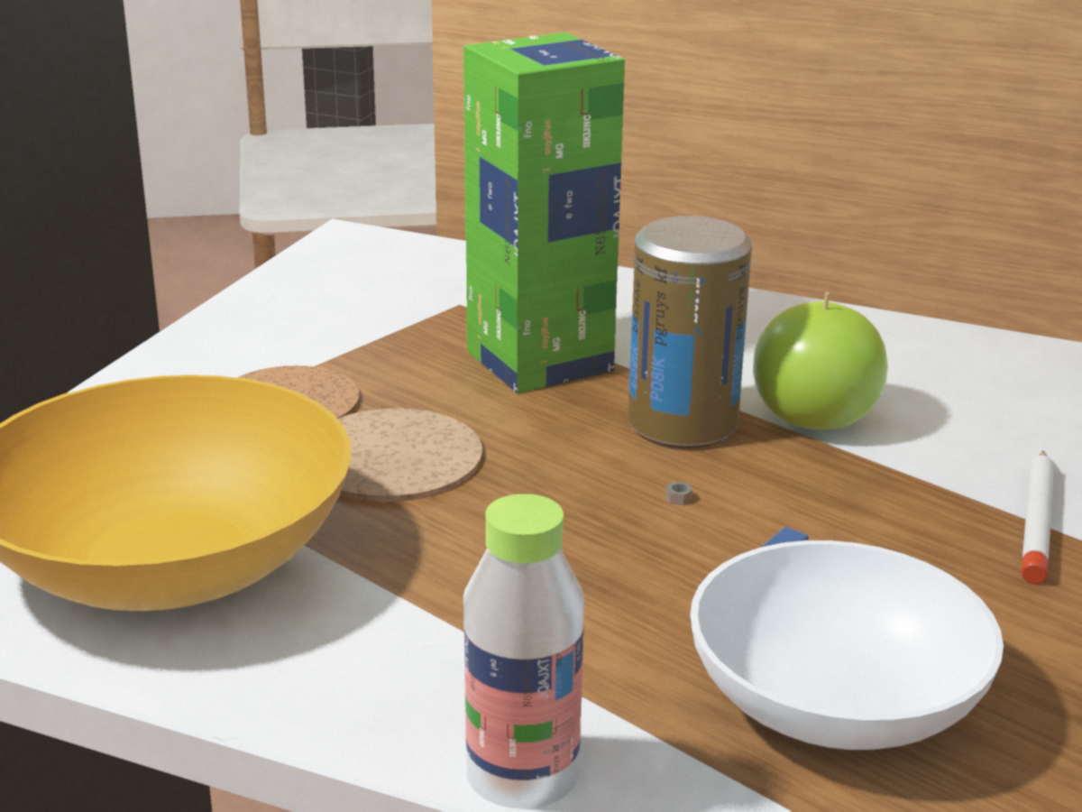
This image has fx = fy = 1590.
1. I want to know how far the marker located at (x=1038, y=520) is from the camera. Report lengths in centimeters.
The marker located at (x=1038, y=520) sits 83.3 cm from the camera.
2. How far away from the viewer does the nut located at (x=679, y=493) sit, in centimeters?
The image puts the nut located at (x=679, y=493) at a depth of 86.6 cm.
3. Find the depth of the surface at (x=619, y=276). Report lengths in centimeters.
The scene depth at the surface at (x=619, y=276) is 115.5 cm.
